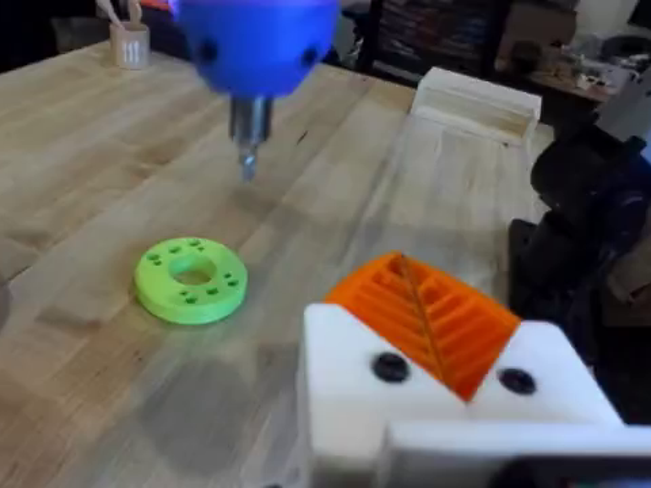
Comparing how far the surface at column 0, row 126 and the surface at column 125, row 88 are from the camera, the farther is the surface at column 125, row 88.
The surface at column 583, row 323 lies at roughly 45.7 cm from the camera.
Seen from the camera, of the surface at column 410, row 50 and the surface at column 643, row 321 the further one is the surface at column 410, row 50.
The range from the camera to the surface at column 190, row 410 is 31.0 cm.
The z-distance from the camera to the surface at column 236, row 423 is 31.1 cm.
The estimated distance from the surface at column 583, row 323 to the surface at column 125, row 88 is 63.5 cm.
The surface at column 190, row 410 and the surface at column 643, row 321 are 155.8 cm apart.
